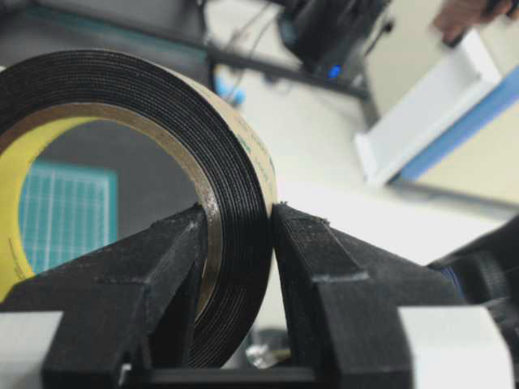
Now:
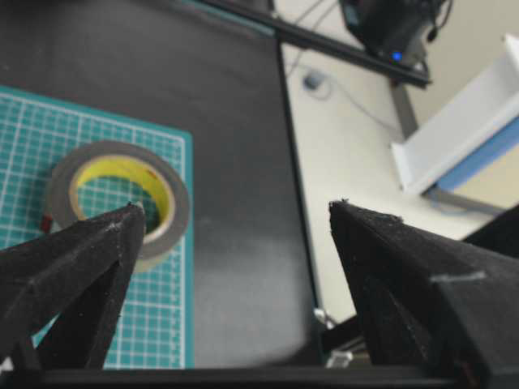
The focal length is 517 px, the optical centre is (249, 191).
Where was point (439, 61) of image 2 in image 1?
[398, 50]
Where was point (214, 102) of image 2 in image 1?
[141, 138]
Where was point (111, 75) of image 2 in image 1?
hidden
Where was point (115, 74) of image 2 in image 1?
hidden
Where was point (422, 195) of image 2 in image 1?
[388, 185]
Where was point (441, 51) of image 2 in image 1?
[400, 39]
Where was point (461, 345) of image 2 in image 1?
on the gripper
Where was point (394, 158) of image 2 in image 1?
[357, 150]
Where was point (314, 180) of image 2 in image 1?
[277, 177]
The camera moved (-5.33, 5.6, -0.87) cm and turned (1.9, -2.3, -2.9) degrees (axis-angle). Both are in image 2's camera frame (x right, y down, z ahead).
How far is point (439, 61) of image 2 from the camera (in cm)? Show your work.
Same point in image 1: (398, 50)
Lens distortion: small
Without the rotation = (398, 50) rotated by (-1.9, 2.3, 2.9) degrees = (426, 75)
Disparity in y = 75 - 61 = 14 px
Pixels from centre = 75 - 191 = -116 px
Depth = (focal length × move down - pixels from centre × move ahead) / disparity = (517 × 5.6 - (-116) × (-0.87)) / 14 = (2895.2 - 100.92) / 14 = 2794.28 / 14 = 199.6 cm
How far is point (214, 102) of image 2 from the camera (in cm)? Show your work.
Same point in image 1: (141, 138)
Lens distortion: small
Without the rotation = (141, 138) rotated by (-1.9, 2.3, 2.9) degrees = (165, 151)
Disparity in x = 165 - 214 = -49 px
Pixels from centre = 165 - 249 = -84 px
Depth = (focal length × move right - pixels from centre × move ahead) / disparity = (517 × (-5.33) - (-84) × (-0.87)) / (-49) = (-2755.61 - 73.08) / (-49) = -2828.69 / (-49) = 57.7 cm
